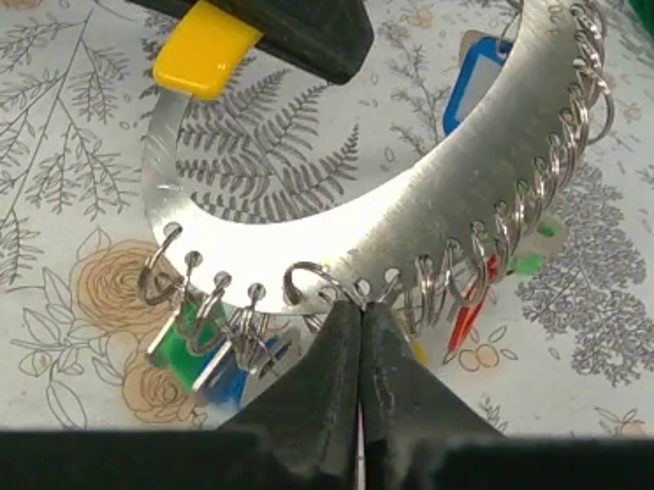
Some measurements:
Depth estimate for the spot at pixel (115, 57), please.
around 31.8cm
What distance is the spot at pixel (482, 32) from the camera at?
around 36.9cm
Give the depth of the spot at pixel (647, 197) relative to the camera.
around 32.5cm
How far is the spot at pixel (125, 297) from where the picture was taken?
around 24.9cm
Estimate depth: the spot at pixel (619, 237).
around 30.6cm
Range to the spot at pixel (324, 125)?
around 31.5cm
